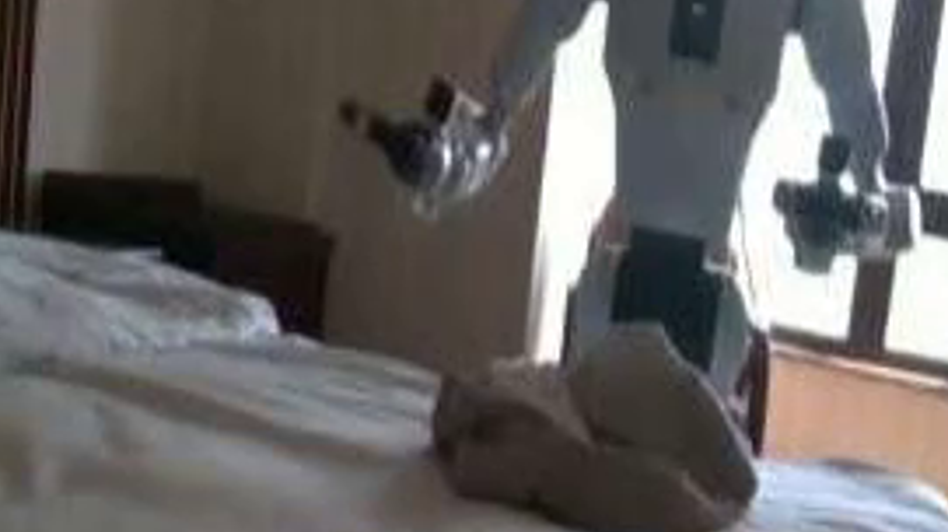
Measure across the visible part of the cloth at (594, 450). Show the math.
Physical size ≈ 29.2 cm
Edge pixels: (458, 490), (727, 411)
Apparent size = √((727 - 458)² + (490 - 411)²) = 280 px
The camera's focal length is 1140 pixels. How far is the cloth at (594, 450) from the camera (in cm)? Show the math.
Distance = focal length × physical size / apparent size = 1140 × 29.2 / 280 = 118.9 cm
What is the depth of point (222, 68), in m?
3.75
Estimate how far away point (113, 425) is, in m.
1.06
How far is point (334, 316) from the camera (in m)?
3.69
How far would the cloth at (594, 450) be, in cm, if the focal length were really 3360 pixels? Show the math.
Distance = focal length × physical size / apparent size = 3360 × 29.2 / 280 = 350.4 cm
